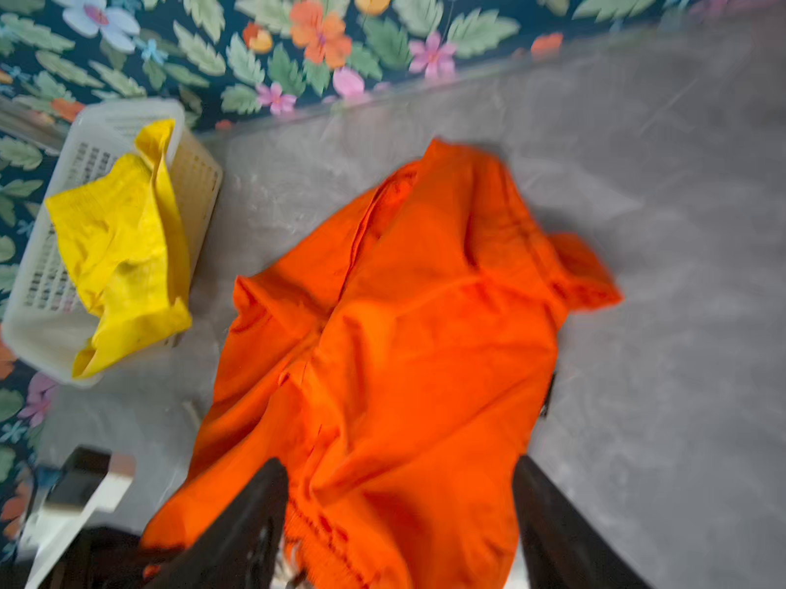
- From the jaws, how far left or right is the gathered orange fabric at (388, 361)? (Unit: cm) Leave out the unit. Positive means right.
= -0.4
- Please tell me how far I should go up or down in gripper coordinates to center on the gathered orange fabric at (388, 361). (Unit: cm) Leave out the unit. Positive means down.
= 13.1
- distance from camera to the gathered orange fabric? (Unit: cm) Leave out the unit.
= 33.9
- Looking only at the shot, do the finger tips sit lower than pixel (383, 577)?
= no
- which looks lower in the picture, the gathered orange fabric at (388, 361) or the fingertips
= the fingertips
